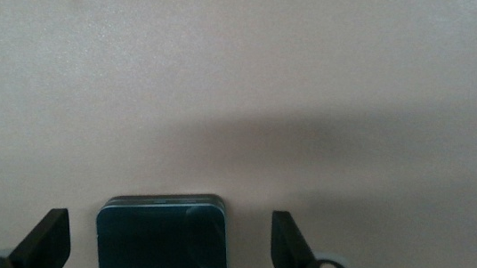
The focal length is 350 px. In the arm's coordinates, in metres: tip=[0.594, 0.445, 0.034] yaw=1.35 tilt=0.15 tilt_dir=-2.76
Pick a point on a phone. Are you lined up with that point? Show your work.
Phone: pixel (161, 244)
Where the gripper would land: (179, 204)
Error right in the picture: about -0.010 m
Error up in the picture: about -0.022 m
Picture right, in the arm's axes = (cos(yaw), sin(yaw)) = (cos(1.35), sin(1.35)) = (0.219, 0.976)
Picture up, in the arm's axes = (-sin(yaw), cos(yaw)) = (-0.976, 0.219)
Move = error right * picture right + error up * picture up = -0.010 * (0.219, 0.976) + (-0.022) * (-0.976, 0.219) = (0.019, -0.015) m
New position = tip + move = (0.594, 0.445) + (0.019, -0.015) = (0.613, 0.430) m
Length of the move = sqrt(0.019^2 + (-0.015)^2) = 0.024 m
Lined up (within 0.02 m)? 0.024 >= 0.02, so no
